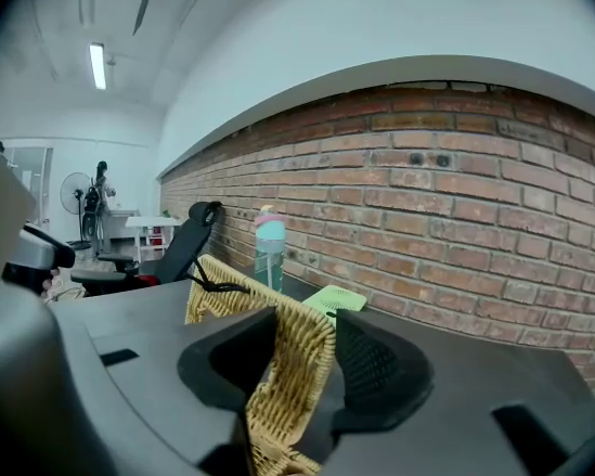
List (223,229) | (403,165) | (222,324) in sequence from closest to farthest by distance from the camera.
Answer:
(222,324) → (403,165) → (223,229)

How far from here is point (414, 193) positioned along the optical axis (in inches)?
14.21

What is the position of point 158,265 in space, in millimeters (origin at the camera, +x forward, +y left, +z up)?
(950, 959, -194)

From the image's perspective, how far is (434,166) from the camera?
31.9 centimetres

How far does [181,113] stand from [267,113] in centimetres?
180.5

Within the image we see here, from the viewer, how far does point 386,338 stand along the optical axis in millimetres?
60

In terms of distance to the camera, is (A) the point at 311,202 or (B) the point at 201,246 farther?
(B) the point at 201,246

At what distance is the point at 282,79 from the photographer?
1.437 ft

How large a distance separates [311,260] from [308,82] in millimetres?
598

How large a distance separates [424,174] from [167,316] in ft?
2.441

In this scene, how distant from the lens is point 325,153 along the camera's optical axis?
51.6 centimetres

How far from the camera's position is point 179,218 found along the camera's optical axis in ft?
5.833

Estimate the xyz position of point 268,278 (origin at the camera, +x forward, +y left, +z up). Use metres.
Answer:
(0.430, 0.078, -0.107)

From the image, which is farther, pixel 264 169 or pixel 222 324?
pixel 264 169

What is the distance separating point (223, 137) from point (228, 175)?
0.244 metres

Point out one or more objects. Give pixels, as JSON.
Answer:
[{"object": "lid", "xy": [289, 382]}]

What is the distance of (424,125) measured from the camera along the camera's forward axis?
313 millimetres

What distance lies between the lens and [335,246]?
52.5cm
